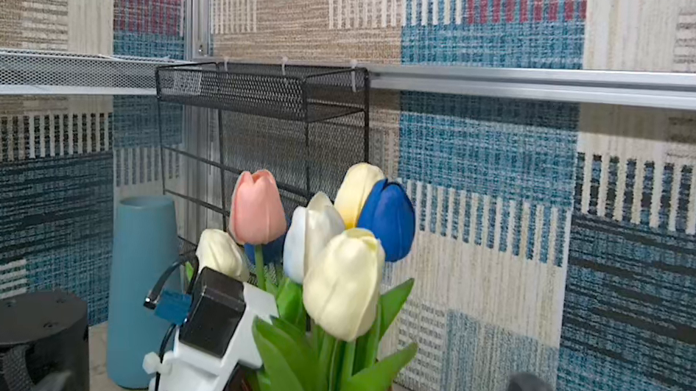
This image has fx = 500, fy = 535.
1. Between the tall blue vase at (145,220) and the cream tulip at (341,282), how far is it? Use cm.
Just about 41.0 cm.
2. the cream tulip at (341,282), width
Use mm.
I'd say 37 mm.
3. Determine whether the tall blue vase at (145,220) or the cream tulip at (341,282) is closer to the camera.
The cream tulip is closer.
